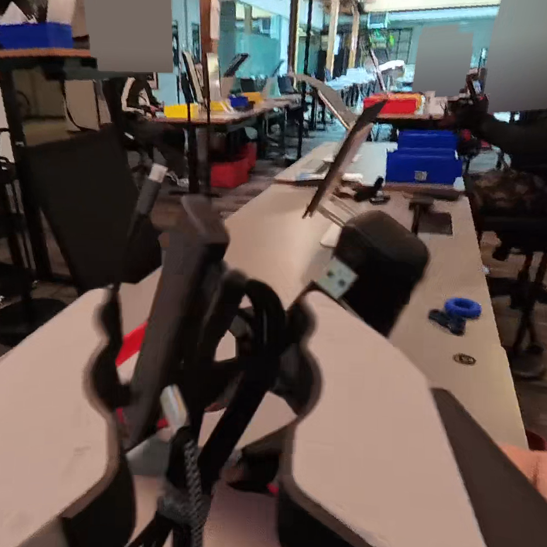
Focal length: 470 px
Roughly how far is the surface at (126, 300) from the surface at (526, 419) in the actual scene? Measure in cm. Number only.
151.9
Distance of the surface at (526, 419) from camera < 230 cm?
Yep
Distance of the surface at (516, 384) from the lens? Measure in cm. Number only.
196.9
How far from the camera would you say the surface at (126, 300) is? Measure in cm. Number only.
92.3
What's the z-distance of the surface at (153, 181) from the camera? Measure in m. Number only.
0.492
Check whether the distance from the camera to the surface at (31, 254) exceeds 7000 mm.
Nope
